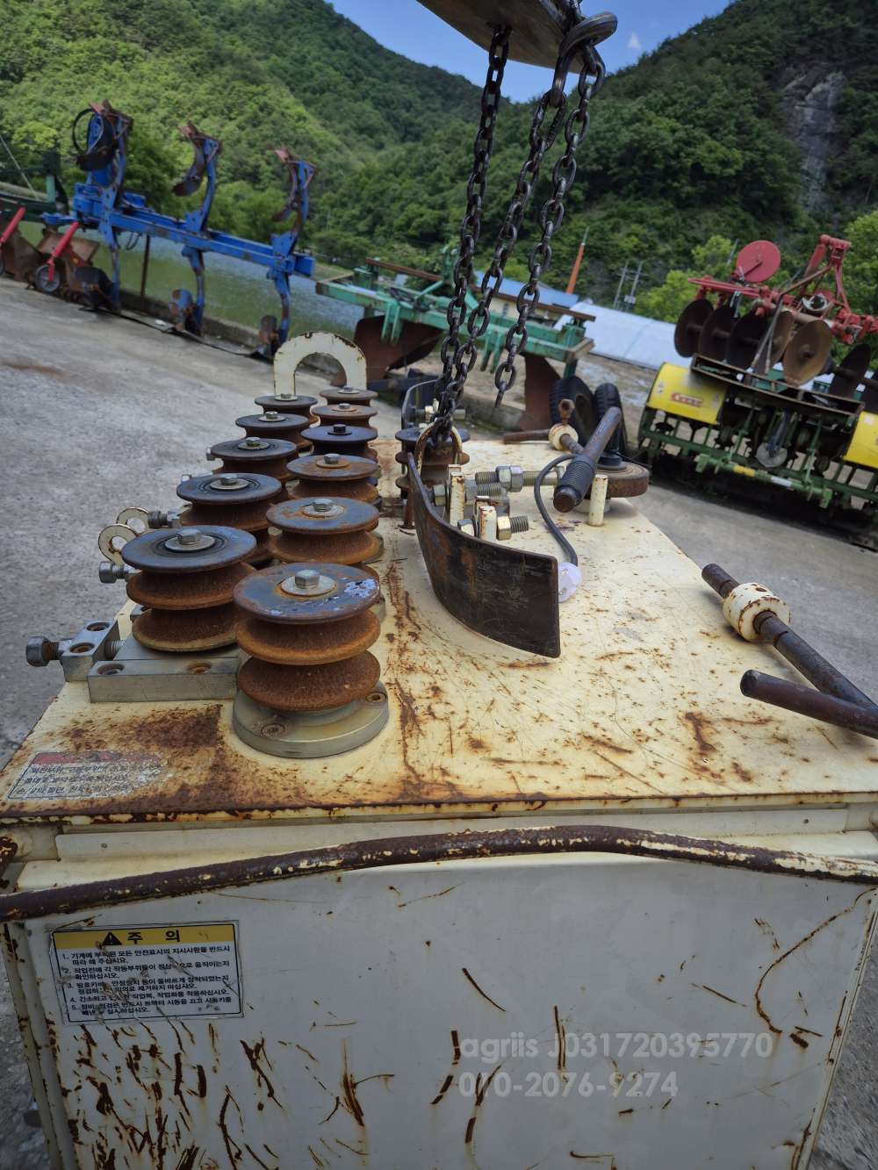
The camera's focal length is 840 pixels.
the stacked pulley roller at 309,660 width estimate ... 97 millimeters.
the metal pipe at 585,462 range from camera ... 987 millimeters.
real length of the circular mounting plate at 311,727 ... 115 millimeters.
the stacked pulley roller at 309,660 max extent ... 146 millimeters.
